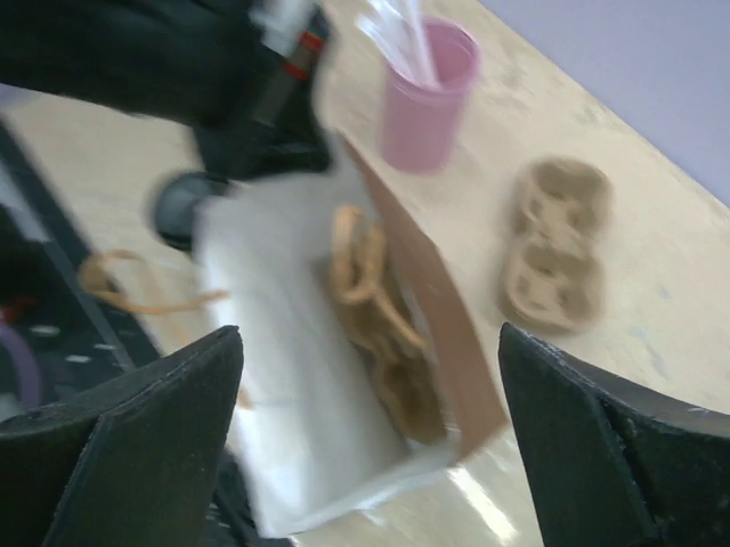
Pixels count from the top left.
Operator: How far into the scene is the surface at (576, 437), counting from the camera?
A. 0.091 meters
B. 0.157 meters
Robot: A
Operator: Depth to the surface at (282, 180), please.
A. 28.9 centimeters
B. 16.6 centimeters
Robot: A
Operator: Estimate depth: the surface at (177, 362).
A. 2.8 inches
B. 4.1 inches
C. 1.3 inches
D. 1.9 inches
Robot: B
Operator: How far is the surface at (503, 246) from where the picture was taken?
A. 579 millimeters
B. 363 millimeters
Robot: A
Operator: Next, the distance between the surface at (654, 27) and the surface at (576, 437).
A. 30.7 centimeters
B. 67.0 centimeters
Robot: B
